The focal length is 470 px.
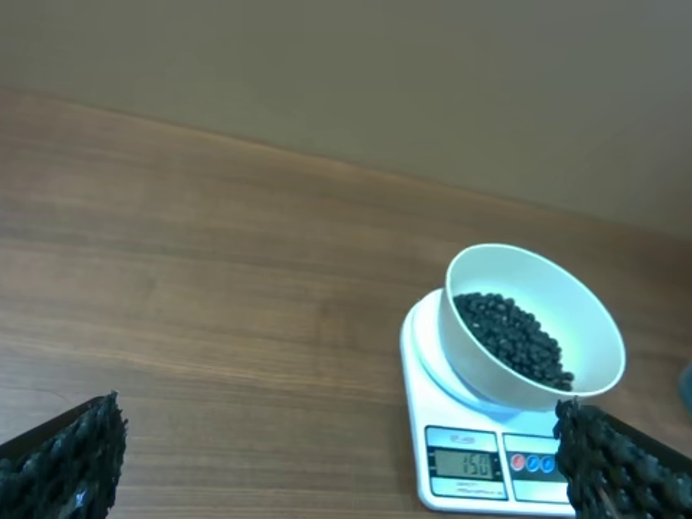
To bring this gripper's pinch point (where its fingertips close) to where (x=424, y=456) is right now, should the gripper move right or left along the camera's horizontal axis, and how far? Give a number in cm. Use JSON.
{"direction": "right", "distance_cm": 6.3}

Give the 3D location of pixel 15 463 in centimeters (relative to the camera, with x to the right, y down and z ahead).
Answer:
(-4.8, 2.9, 6.7)

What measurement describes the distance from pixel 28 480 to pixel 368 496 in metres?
0.332

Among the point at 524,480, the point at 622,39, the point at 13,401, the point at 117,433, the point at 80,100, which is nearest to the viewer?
the point at 117,433

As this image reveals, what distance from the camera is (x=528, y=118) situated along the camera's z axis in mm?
647

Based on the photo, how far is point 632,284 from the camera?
66.3 cm

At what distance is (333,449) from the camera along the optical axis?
1.238 feet

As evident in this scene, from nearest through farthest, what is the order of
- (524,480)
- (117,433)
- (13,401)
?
(117,433) → (13,401) → (524,480)

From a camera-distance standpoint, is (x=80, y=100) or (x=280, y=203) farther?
(x=80, y=100)

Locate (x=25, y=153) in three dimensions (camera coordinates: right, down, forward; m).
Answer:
(-0.359, -0.119, 0.524)

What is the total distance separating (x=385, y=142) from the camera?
672 mm

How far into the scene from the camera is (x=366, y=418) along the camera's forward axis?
405mm

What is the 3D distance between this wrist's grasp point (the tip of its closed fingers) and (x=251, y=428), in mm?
303

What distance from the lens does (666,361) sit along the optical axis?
0.567 m

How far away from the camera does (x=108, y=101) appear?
0.623m

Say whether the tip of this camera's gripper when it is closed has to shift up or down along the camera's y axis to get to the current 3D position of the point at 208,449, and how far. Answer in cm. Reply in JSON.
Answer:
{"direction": "down", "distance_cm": 10.9}

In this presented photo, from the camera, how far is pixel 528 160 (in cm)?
69.6

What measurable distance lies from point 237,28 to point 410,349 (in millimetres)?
427

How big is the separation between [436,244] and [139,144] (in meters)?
0.396

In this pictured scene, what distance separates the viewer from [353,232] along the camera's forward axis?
1.896ft

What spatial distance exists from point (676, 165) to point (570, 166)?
16.7cm

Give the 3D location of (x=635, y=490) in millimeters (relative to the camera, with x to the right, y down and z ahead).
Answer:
(47, 38, 75)

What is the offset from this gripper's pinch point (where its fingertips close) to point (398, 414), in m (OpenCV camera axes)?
(0.047, 0.104, 0.320)

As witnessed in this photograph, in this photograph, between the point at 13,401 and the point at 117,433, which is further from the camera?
the point at 13,401

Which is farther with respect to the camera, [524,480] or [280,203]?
[280,203]

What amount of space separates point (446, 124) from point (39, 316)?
0.530 metres

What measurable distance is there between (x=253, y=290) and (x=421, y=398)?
0.194 meters
